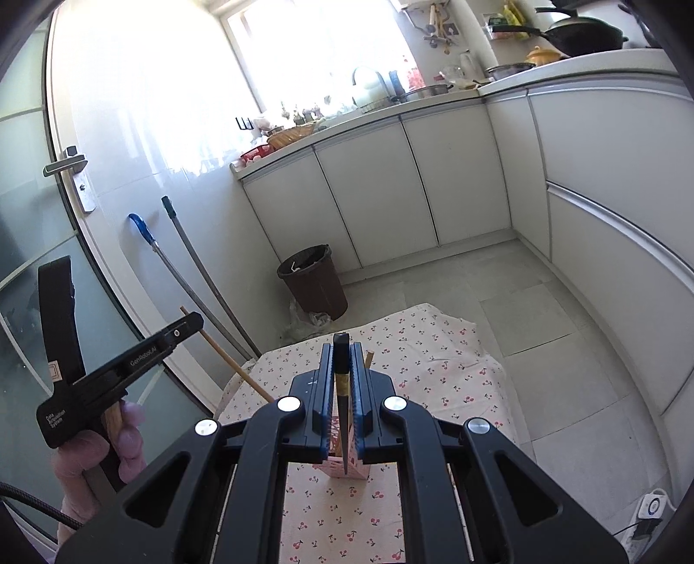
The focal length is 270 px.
I need the actual distance from the spot at pixel (353, 71) to the spot at pixel (210, 109), not the on-screen one. In m, please. Answer in JSON.
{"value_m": 0.780}
Figure out whether the spot at pixel (306, 363) or the spot at pixel (366, 303) is nearer the camera. Answer in JSON.
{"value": "spot at pixel (306, 363)"}
How far from the camera would you say the spot at pixel (210, 109) is in m? Answer in JSON.
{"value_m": 1.015}
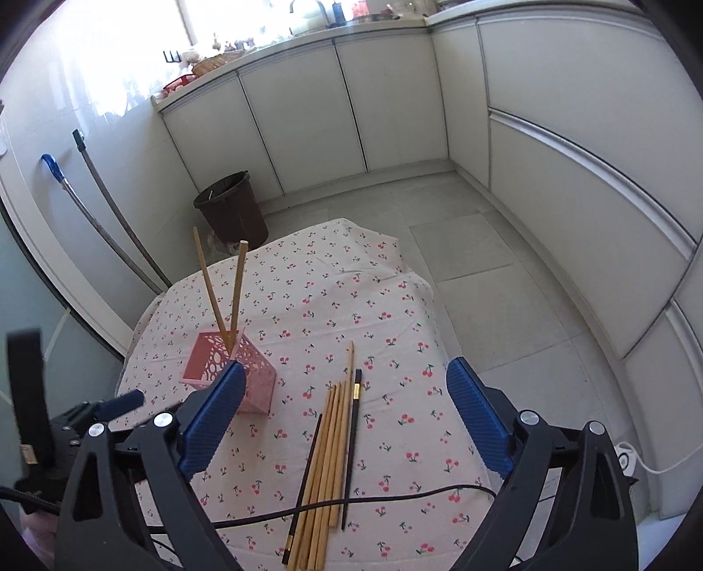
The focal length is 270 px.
I need the actual distance from the spot at pixel (141, 305) to the spot at pixel (199, 280), not the on-screen one. In m, please. Answer in JSON.
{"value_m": 0.340}
Figure out whether the spot at pixel (304, 286) or the spot at pixel (237, 378) is nearer the camera. Answer in JSON.
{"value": "spot at pixel (237, 378)"}
How far from the camera would you say the spot at pixel (389, 472) is in m? Answer in JSON.
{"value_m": 0.239}
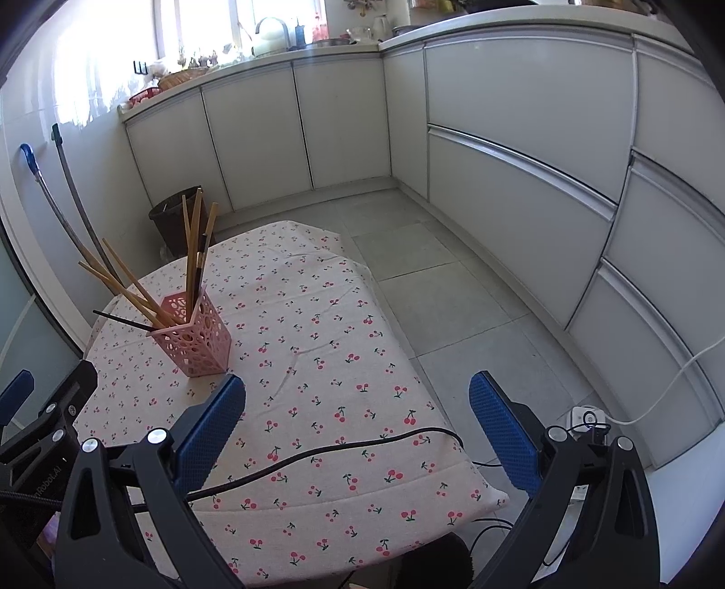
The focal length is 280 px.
I need the actual distance from the spot at pixel (506, 199) to the spot at pixel (367, 199), not the on-screen one. In m, please. Answer in JSON.
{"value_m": 0.841}
Figure out whether the spot at pixel (506, 199) or the spot at pixel (418, 412) is nearer the camera. Answer in JSON.
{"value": "spot at pixel (418, 412)"}
How far from the camera would you say the spot at pixel (471, 137) is in m? Answer in JSON.
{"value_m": 0.660}
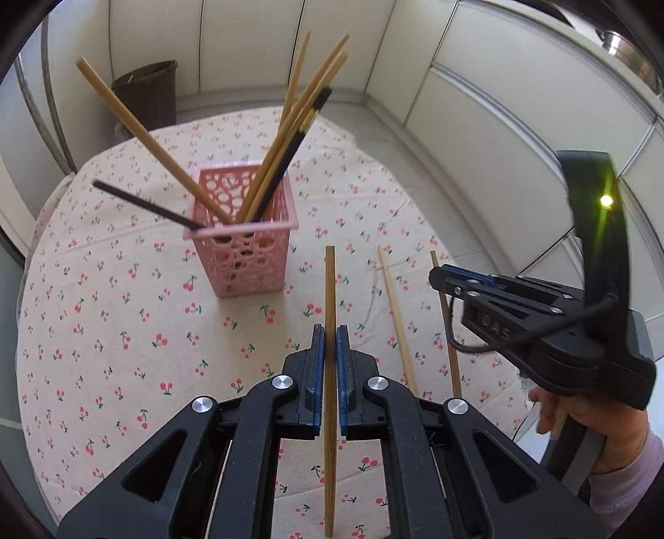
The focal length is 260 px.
I need the actual distance from the spot at pixel (457, 306) to the spot at pixel (288, 448), not the on-screen one. In m, please. Answer in JSON.
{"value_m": 0.245}
Figure out whether the spot at pixel (457, 306) or the spot at pixel (357, 431) is nearer the camera. Answer in JSON.
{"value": "spot at pixel (357, 431)"}
How far from the camera would you say the spot at pixel (323, 157) is in m? Answer in JSON.
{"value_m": 0.371}
